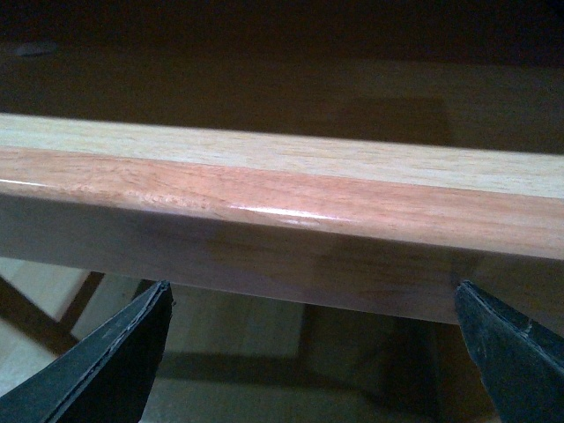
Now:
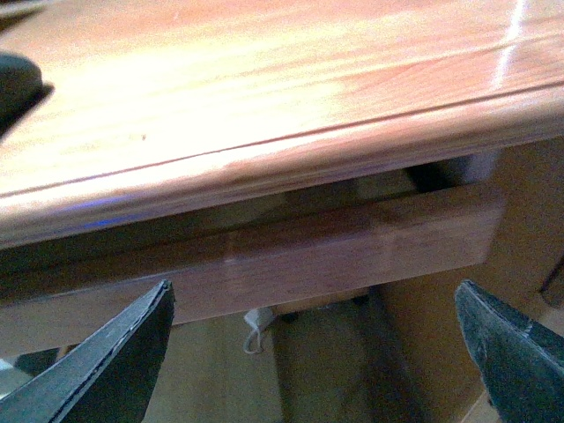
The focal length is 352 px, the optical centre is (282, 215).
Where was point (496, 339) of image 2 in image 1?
on the gripper
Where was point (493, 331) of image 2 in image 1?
on the gripper
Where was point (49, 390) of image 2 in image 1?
on the gripper
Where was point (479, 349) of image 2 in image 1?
on the gripper
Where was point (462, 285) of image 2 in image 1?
on the gripper
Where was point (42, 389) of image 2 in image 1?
on the gripper
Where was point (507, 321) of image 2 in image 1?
on the gripper
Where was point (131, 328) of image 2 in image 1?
on the gripper
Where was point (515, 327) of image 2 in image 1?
on the gripper
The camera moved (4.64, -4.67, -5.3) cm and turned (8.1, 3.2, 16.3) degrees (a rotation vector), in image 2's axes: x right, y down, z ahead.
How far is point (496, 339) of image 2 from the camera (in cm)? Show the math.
Same point in image 1: it moves with the camera, so can't triangulate
Estimated depth ≈ 8.5 cm
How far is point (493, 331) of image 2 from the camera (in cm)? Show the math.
Same point in image 1: it moves with the camera, so can't triangulate
Estimated depth ≈ 8.6 cm
